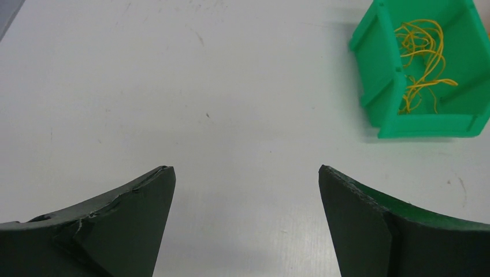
Query: Distance of the green plastic bin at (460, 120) from the lens? Answer in millimetres.
Result: About 280 millimeters
Query: The gripper needs to line up with the green plastic bin; what side-to-side move does that take? Answer in millimetres.
Result: Right by 243 millimeters
